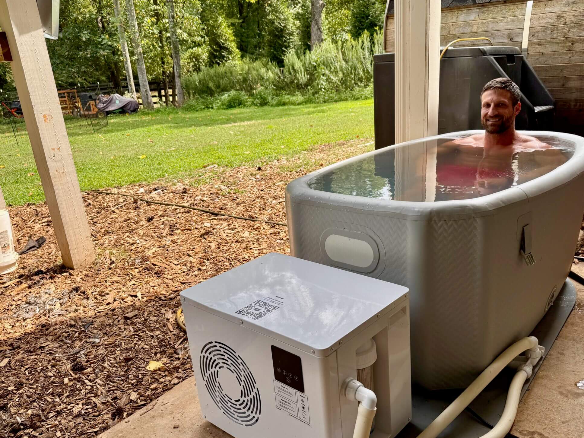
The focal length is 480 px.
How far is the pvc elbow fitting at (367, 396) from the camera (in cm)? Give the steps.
Edge pixels: (358, 388), (375, 409)
Real size ~ 5.9 cm
Size in the image = sqrt((375 - 358)**2 + (409 - 388)**2) = 27 px
Distance = focal length * real size / size in the image = 480 * 5.9 / 27 = 104.9 cm
